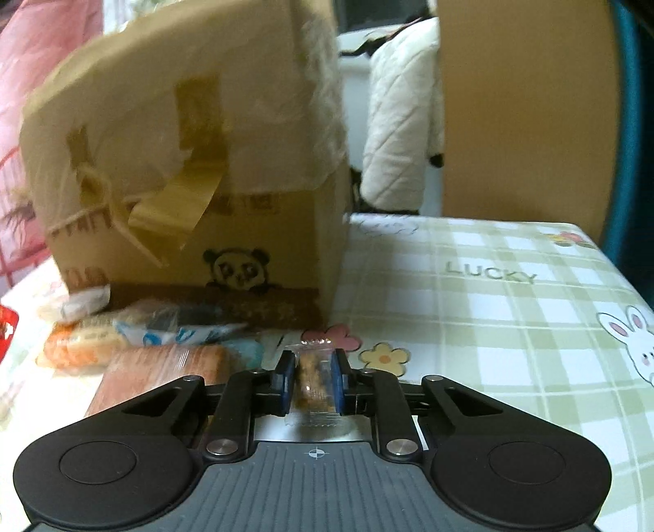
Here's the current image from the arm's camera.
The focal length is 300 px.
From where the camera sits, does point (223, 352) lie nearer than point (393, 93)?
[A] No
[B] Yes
[B]
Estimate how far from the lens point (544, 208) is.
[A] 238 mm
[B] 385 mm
[B]
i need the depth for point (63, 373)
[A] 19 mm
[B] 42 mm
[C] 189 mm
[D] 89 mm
[C]
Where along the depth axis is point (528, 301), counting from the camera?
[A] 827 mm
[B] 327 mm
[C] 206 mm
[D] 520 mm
[C]
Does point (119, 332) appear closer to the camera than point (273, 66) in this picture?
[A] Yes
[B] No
[B]
